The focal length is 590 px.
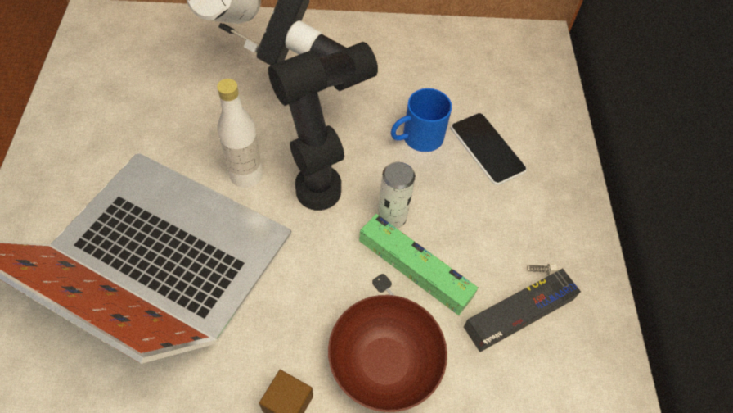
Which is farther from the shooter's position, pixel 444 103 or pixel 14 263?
pixel 444 103

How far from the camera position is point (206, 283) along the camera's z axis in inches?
37.66

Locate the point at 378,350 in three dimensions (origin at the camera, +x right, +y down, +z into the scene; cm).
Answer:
(1.8, 22.3, 92.1)

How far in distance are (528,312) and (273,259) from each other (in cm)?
42.0

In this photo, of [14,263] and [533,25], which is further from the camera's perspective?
[533,25]

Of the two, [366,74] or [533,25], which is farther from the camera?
[533,25]

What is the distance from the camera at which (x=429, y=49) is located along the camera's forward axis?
1281 millimetres

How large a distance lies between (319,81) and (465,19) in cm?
59.3

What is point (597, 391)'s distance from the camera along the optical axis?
0.908m

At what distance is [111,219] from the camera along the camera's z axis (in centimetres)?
101.1

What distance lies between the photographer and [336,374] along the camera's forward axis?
85.6 centimetres

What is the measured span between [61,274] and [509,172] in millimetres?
768

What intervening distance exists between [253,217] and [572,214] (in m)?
0.571

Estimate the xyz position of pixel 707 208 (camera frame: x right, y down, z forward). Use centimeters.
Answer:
(48.4, 0.3, 84.2)

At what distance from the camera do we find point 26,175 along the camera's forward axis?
106.4 centimetres

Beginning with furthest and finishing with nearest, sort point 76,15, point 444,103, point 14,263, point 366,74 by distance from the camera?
point 76,15 > point 444,103 > point 366,74 > point 14,263

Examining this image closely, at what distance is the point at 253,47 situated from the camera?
3.360 ft

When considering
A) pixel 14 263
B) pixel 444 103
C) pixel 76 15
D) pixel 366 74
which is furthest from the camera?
pixel 76 15

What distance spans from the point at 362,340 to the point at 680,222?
52.0cm

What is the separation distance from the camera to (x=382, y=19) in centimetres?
132.4

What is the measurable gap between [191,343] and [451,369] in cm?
39.0

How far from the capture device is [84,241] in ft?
3.236

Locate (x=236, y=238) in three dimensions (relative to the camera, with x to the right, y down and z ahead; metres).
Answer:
(-0.219, 0.055, 1.003)
